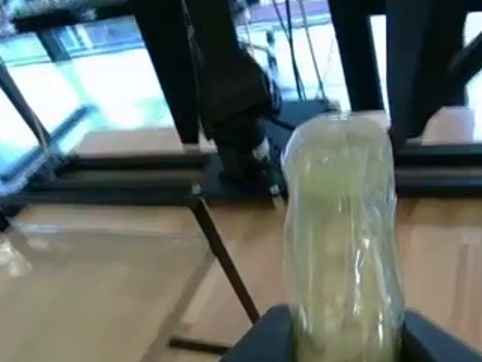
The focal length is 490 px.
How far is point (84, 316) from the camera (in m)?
0.29
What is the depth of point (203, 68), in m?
0.47
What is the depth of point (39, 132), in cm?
297.6
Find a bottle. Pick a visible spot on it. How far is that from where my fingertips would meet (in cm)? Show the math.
Where the fingertips would meet: at (351, 337), depth ≈ 11.0 cm
Bottle: at (343, 280), depth ≈ 10.1 cm
Ahead = object depth − fingertip depth = 10.1 − 11.0 = -0.9 cm
Right of the fingertips ≈ -0.3 cm
Down from the fingertips ≈ -1.3 cm
Distance = √(ahead² + right² + down²) = √((-0.9)² + (-0.3)² + (-1.3)²) = 1.6 cm
